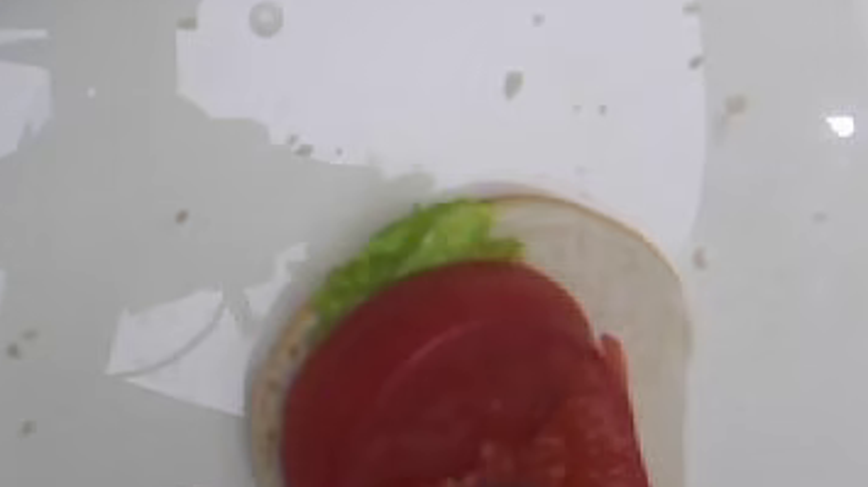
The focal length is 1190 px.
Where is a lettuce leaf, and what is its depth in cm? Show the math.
Position in the image: (436, 236)
Opposite edges: (317, 293), (491, 223)
Apparent span = √((491 - 317)² + (293 - 223)²) = 188 px
Actual span ≈ 3.4 cm
Depth = focal length · actual span / apparent span = 1190 · 3.4 / 188 = 21.5 cm
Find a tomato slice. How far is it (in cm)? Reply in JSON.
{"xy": [436, 407], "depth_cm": 20.0}
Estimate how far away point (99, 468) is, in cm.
22.6
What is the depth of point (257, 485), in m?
0.232
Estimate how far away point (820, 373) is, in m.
0.248
